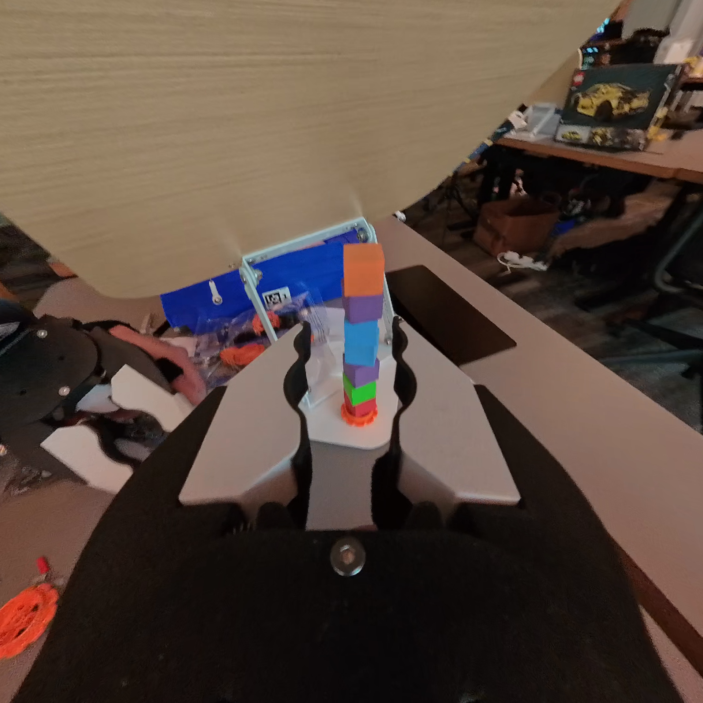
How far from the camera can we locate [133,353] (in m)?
0.216

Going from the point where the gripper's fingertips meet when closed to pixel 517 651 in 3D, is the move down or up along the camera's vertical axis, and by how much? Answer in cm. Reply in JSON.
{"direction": "down", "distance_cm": 5.5}

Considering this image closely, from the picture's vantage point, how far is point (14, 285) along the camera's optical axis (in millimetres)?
2179

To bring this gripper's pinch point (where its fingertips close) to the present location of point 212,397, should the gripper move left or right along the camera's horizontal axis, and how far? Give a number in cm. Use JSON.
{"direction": "left", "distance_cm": 4.2}

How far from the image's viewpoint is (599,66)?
121.9 centimetres

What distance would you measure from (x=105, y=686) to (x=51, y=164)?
0.480 ft

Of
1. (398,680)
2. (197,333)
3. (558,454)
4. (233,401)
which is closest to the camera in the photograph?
(398,680)

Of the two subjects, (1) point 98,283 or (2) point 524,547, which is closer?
(2) point 524,547

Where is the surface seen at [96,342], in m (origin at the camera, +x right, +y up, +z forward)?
(-0.184, 0.006, 0.212)

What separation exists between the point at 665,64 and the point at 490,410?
180.7cm

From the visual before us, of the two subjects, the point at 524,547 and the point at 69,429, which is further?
the point at 69,429

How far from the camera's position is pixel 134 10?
0.250ft

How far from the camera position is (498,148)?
180.4cm

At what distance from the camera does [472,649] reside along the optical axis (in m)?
0.040

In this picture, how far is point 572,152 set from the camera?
51.12 inches

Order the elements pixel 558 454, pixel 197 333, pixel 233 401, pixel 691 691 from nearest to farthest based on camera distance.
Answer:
pixel 233 401, pixel 691 691, pixel 558 454, pixel 197 333

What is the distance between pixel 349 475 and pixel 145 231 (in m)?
0.247

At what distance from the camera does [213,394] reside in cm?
8.8

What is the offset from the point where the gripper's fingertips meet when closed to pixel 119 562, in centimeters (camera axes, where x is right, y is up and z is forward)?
(-4.1, -5.2, -10.1)

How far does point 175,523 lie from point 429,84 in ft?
0.732

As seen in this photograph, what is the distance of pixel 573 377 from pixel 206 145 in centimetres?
41.2

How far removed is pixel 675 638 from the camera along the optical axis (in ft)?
0.632

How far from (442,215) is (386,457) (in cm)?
279.2

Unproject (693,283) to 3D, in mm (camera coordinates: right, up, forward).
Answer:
(1020, 203, 880)

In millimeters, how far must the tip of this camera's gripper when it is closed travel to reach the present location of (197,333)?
347

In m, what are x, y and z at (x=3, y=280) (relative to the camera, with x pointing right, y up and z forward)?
(-2.638, 0.537, 2.234)
